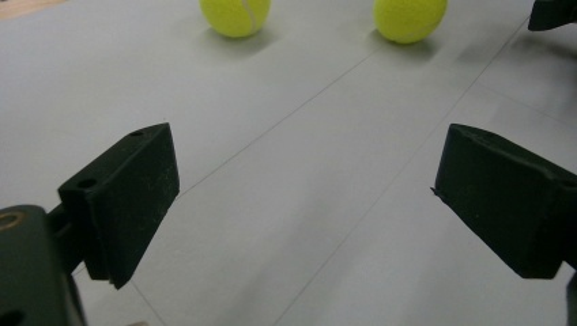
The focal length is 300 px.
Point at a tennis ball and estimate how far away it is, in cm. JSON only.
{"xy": [234, 16], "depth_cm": 25.9}
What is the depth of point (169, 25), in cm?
30.6
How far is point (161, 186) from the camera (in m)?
0.087
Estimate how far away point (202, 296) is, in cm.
14.6
